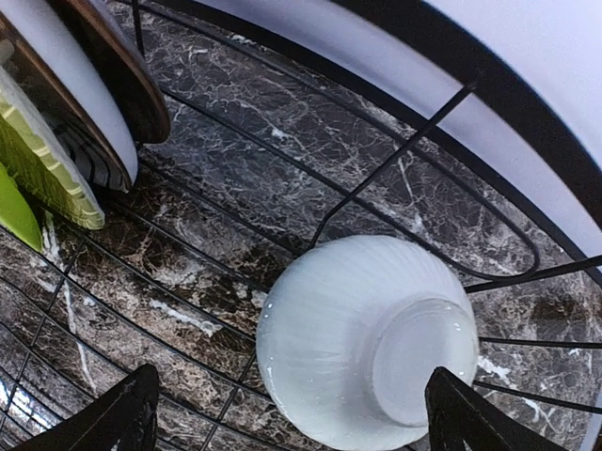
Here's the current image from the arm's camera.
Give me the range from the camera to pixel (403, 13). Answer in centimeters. 6.5 centimeters
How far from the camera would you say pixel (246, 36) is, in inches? 8.9 inches
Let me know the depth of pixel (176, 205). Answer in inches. 7.5 inches
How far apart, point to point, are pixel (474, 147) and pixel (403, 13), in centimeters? 23.0 centimeters
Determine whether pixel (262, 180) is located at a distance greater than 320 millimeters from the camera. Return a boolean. false
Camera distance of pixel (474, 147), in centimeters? 25.1 centimeters
